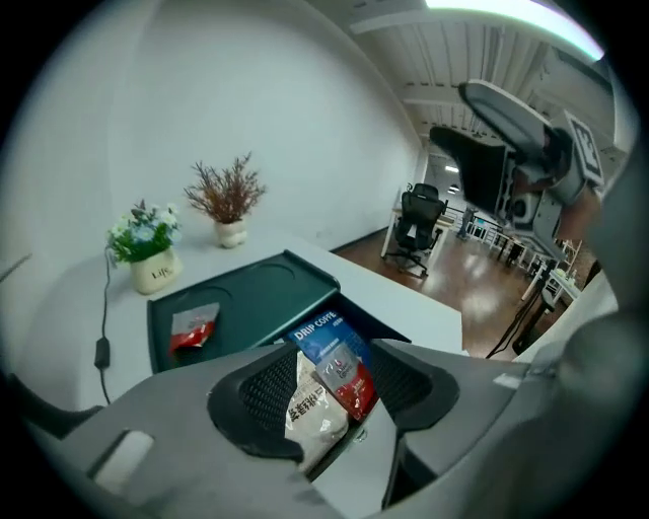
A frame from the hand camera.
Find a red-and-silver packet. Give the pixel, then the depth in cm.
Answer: (x=351, y=380), 13.7 cm
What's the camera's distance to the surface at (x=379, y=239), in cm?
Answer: Approximately 269.6 cm.
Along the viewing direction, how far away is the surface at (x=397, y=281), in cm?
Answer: Approximately 165.3 cm.
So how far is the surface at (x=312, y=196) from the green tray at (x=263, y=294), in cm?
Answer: Approximately 138.2 cm.
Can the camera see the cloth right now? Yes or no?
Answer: No.
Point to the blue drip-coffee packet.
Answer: (x=320, y=329)
